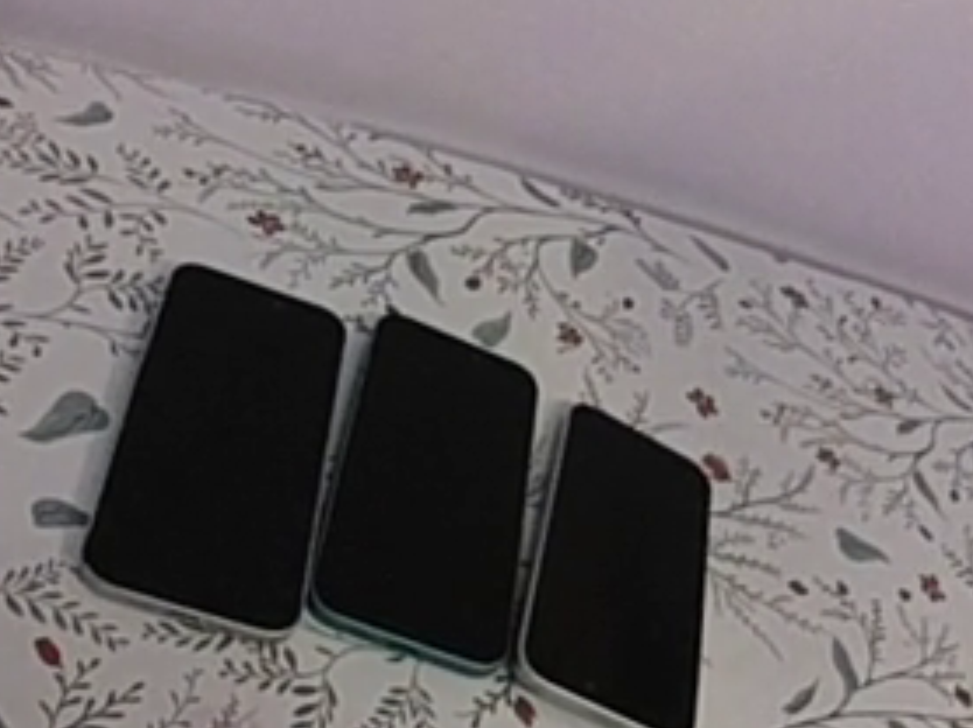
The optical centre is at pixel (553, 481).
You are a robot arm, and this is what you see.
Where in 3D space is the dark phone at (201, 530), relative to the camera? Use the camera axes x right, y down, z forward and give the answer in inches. (-4.3, 0.6, 14.2)
